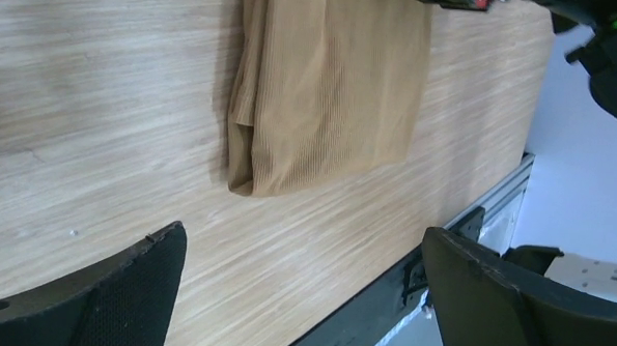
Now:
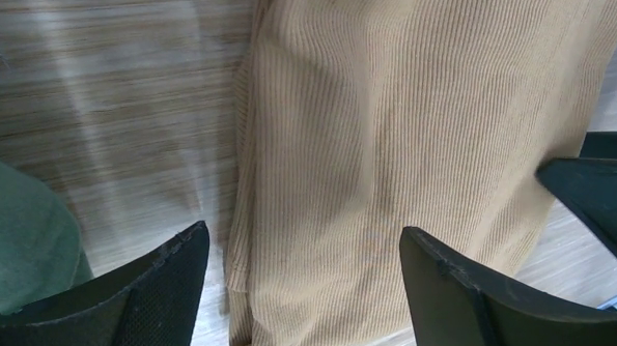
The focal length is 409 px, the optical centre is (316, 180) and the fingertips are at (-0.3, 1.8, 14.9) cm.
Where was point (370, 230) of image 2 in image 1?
[324, 82]
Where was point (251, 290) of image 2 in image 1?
[253, 117]
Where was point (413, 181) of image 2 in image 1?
[346, 45]
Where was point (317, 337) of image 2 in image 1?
[294, 174]
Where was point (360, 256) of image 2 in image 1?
[319, 99]
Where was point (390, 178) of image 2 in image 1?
[333, 42]
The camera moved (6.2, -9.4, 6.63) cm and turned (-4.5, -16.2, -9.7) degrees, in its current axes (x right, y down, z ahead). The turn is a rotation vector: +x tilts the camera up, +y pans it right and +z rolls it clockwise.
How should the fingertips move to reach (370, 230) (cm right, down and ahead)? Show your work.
In image 1: (324, 82)
Lens distortion: small
With the camera's turn undone = (324, 82) rotated by (4.5, 16.2, 9.7) degrees = (466, 54)
Parallax in y = 54 − 230 = -176 px
Pixels from centre = 54 − 180 = -126 px
Depth = (focal length × move down − pixels from centre × move ahead) ÷ parallax = (409 × (-9.4) − (-126) × 6.63) ÷ (-176) = (-3844.6 − (-835.38)) ÷ (-176) = -3009.22 ÷ (-176) = 17.1 cm
Right of the camera = (x − centre x) × depth ÷ focal length = (370 − 316) × 17.1 ÷ 409 = 2.3 cm
Down from the camera = (y − centre y) × depth ÷ focal length = (230 − 180) × 17.1 ÷ 409 = 2.1 cm
From the fingertips = (right, down, depth) − fingertips = (2.3, 2.1, 17.1) − (-0.3, 1.8, 14.9) = (2.6, 0.3, 2.2) cm
Would the fingertips close on that exact spot? maybe
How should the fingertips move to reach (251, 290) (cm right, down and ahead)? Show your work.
In image 1: (253, 117)
Lens distortion: small
With the camera's turn undone = (253, 117) rotated by (4.5, 16.2, 9.7) degrees = (383, 84)
Parallax in y = 84 − 290 = -206 px
Pixels from centre = 84 − 180 = -96 px
Depth = (focal length × move down − pixels from centre × move ahead) ÷ parallax = (409 × (-9.4) − (-96) × 6.63) ÷ (-206) = (-3844.6 − (-636.48)) ÷ (-206) = -3208.12 ÷ (-206) = 15.6 cm
Right of the camera = (x − centre x) × depth ÷ focal length = (251 − 316) × 15.6 ÷ 409 = -2.5 cm
Down from the camera = (y − centre y) × depth ÷ focal length = (290 − 180) × 15.6 ÷ 409 = 4.2 cm
From the fingertips = (right, down, depth) − fingertips = (-2.5, 4.2, 15.6) − (-0.3, 1.8, 14.9) = (-2.2, 2.4, 0.7) cm
Would the fingertips close on that exact spot? no
